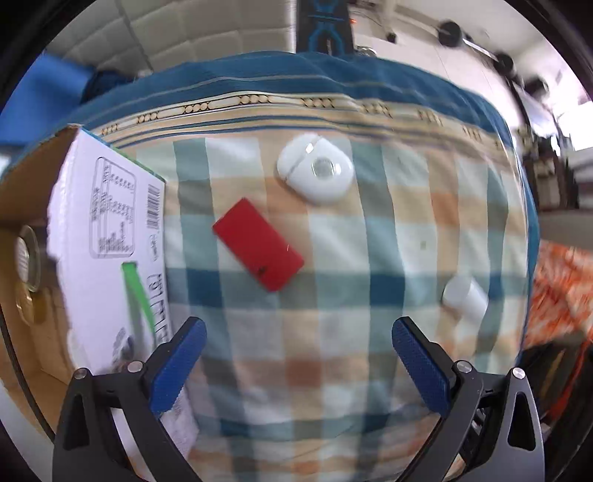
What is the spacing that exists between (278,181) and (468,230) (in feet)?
0.565

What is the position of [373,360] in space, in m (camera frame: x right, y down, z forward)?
(0.064, 0.091, 0.166)

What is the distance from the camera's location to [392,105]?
0.486 feet

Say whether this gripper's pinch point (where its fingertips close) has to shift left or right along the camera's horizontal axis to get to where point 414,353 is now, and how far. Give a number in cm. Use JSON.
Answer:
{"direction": "right", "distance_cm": 5.2}

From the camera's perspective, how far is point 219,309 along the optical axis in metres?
0.160

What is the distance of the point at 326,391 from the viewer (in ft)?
0.541

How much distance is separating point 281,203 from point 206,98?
0.378 ft

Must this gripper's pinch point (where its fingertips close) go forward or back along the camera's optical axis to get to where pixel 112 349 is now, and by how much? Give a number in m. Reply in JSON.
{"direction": "back", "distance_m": 0.053}

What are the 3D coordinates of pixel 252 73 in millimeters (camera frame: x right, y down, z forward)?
(-37, -152, 148)

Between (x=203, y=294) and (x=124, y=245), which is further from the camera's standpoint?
(x=203, y=294)

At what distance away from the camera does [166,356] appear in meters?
0.074

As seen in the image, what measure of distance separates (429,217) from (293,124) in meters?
0.133

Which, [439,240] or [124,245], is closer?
[124,245]

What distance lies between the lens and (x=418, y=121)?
14.9cm

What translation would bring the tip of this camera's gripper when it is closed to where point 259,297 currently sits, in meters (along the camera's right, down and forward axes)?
(-0.026, -0.001, 0.031)

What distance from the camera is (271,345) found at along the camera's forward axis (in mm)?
162

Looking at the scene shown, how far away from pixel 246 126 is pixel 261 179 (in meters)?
0.047

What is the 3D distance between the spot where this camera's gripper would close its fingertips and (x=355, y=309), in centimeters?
5.7

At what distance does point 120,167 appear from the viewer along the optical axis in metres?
0.093

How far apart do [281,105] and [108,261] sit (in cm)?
16.0

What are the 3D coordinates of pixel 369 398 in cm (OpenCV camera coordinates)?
(6.7, 13.4, 16.7)

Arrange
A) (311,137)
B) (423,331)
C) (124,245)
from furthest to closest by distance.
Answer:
(423,331), (311,137), (124,245)

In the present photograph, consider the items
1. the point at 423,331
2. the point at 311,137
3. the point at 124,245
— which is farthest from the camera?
the point at 423,331

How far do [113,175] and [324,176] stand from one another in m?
0.132

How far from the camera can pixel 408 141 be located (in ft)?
0.505

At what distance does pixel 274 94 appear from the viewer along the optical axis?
15.0 cm
